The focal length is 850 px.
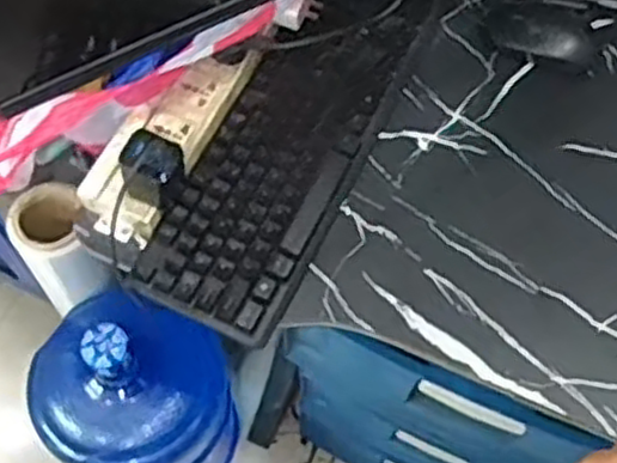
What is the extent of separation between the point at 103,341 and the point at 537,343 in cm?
52.5

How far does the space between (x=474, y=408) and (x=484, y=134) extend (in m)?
0.254

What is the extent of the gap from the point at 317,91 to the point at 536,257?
25.0 cm

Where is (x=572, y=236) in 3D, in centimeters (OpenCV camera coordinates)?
(23.4, 0.4, 74.7)

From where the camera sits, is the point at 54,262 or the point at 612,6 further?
the point at 54,262

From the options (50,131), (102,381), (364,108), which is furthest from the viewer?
(102,381)

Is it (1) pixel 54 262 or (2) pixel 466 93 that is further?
(1) pixel 54 262

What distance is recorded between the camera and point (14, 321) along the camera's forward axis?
158.7cm

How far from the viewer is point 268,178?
742 millimetres

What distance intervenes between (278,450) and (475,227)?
2.658 feet

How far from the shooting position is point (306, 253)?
28.50 inches

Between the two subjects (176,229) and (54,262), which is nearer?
(176,229)

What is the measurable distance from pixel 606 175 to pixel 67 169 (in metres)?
0.660

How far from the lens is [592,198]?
0.761 m

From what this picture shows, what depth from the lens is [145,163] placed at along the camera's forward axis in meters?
0.662

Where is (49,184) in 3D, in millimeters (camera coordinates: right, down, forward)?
(-334, -60, 1104)

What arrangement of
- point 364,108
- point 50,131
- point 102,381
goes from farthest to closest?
1. point 102,381
2. point 364,108
3. point 50,131

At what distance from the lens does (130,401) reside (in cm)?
110.1

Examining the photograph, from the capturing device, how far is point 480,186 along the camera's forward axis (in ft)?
2.528

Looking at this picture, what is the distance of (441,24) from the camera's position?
84.7cm

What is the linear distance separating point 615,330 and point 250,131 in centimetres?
36.0

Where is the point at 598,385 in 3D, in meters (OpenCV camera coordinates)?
(0.238, 0.127, 0.685)

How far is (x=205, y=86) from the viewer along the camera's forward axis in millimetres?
769
